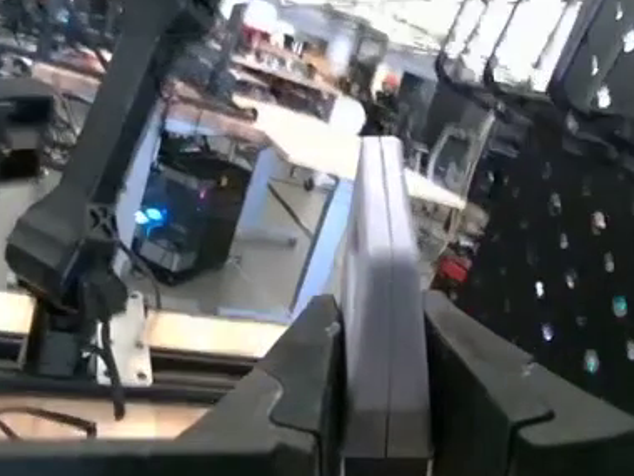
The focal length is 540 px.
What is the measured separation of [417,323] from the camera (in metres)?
0.081

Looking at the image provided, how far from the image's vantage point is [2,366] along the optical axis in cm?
47.4

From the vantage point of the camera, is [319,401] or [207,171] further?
[207,171]

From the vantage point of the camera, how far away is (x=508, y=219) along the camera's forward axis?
264mm

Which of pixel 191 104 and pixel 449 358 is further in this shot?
pixel 191 104

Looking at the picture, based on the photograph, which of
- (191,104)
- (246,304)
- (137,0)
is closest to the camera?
(137,0)

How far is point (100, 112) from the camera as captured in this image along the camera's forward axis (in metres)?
0.440

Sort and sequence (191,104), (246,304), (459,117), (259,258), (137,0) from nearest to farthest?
1. (137,0)
2. (191,104)
3. (246,304)
4. (259,258)
5. (459,117)

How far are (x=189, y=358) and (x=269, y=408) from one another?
1.770 feet

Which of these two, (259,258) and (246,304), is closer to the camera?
(246,304)

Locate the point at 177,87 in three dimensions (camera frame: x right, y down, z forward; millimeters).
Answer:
(-485, -523, 1878)

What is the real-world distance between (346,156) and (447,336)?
1924 mm

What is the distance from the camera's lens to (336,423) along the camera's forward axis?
0.267 ft

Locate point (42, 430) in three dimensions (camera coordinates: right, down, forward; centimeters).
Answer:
(-22.5, 15.7, 44.3)

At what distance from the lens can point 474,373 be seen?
72mm

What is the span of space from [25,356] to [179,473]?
51.3 centimetres

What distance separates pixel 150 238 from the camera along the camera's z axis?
2192 mm

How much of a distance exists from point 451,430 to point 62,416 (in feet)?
1.512

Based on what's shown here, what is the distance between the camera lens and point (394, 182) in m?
0.103

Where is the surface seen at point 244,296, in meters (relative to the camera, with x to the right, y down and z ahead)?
(-0.300, 0.240, 2.242)

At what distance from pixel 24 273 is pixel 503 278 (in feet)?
1.223

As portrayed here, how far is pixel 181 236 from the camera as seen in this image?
2158mm

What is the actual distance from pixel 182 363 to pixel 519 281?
40.7cm
